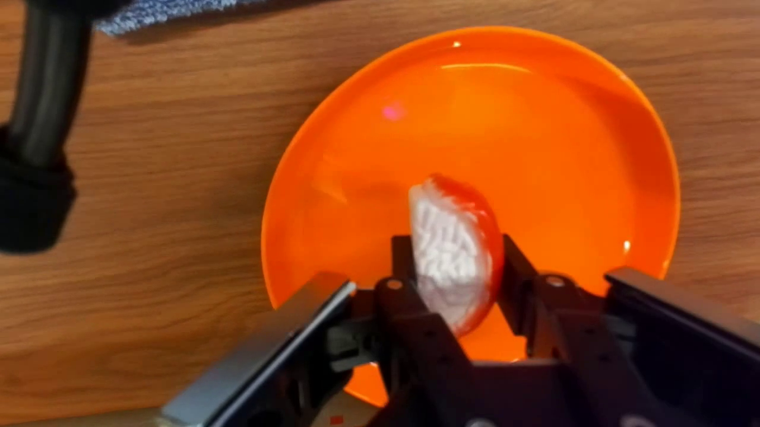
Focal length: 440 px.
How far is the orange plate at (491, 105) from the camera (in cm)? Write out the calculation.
True size ≈ 16.6 cm
Opposite edges: (277, 171), (673, 155)
Size in pixels = √((673 − 277)² + (171 − 155)²) = 396 px
Depth = focal length × true size / size in pixels = 440 × 16.6 / 396 = 18.4 cm
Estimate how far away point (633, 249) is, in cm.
21.5
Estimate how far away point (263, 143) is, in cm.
19.2
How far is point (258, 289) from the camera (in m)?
0.218
